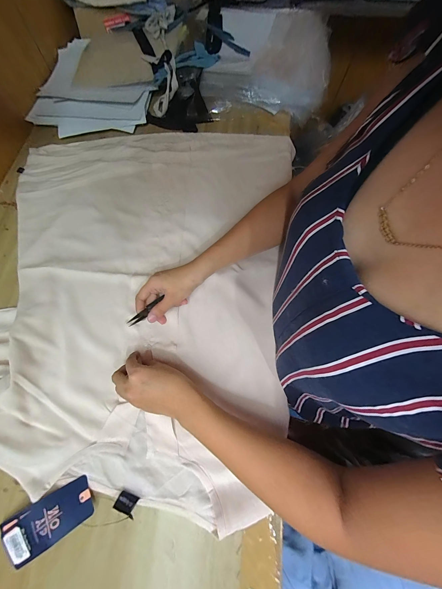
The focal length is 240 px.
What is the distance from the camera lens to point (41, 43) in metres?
0.567

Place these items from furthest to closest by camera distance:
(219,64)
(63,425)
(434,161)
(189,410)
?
(219,64)
(63,425)
(189,410)
(434,161)

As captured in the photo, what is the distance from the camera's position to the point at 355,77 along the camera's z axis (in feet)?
2.851

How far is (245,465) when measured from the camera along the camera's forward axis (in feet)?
0.861

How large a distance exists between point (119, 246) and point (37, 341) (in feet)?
0.660

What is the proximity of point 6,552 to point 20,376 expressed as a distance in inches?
8.01

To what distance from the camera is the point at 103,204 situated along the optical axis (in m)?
0.449

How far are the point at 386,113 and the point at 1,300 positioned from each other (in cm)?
57.0

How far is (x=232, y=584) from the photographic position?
302mm

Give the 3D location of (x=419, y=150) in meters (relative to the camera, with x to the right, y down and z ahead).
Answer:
(0.129, -0.097, 0.163)

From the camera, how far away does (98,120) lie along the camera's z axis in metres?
0.493

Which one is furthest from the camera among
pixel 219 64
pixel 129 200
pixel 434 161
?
pixel 219 64

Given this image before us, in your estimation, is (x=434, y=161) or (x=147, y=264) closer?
(x=434, y=161)

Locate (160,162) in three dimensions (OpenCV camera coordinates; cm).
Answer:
(-13.4, -28.7, 48.3)

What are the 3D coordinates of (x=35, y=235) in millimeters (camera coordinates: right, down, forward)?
(-359, -117, 423)

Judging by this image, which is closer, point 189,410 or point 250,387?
point 189,410

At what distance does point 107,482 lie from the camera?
0.321 meters

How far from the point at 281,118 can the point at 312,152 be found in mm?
319

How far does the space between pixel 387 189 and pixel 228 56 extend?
59.5 centimetres

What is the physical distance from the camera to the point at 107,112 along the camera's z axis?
0.494m

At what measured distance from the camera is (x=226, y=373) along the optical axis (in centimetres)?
36.9

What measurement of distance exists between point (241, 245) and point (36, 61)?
84.8 cm

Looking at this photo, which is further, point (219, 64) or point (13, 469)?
point (219, 64)
